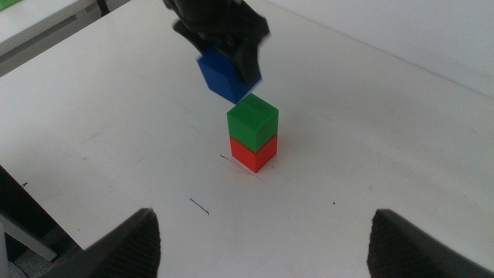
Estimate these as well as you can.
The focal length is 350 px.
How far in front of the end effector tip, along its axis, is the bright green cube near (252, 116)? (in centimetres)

33.4 cm

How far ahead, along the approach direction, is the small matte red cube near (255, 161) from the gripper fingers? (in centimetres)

35.7 cm

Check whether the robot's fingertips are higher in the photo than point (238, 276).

yes

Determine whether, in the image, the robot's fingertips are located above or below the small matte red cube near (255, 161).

below

